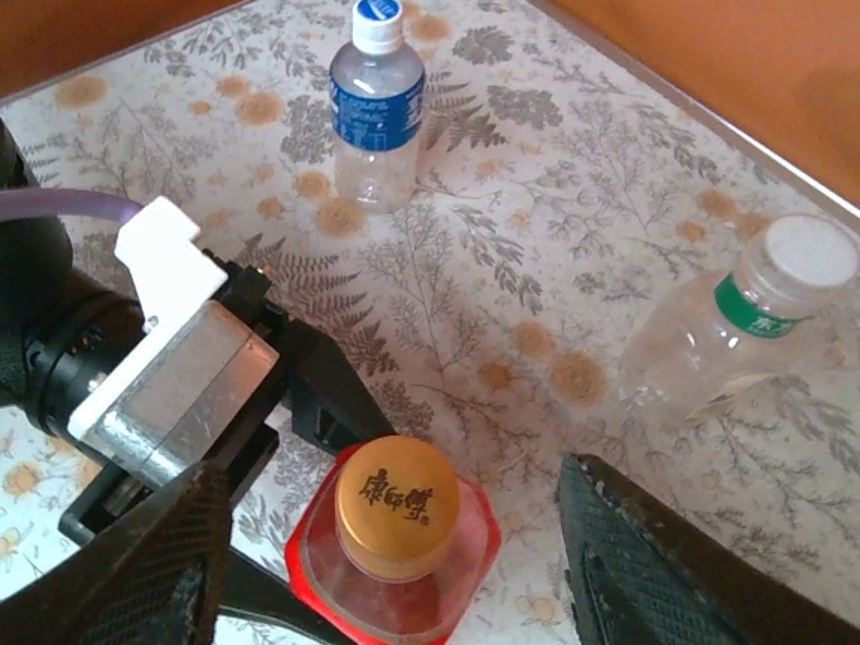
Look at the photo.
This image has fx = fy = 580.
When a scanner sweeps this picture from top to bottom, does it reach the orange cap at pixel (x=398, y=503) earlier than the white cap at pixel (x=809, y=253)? No
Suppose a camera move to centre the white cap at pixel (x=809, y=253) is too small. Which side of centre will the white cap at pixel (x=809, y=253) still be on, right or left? Right
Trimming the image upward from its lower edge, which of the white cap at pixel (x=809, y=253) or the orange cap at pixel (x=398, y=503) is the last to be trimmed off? The white cap
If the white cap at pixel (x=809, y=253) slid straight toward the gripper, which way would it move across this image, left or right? Left
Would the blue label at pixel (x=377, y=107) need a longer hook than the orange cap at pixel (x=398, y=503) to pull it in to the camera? Yes
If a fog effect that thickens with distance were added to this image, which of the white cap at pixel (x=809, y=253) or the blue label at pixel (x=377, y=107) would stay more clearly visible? The white cap
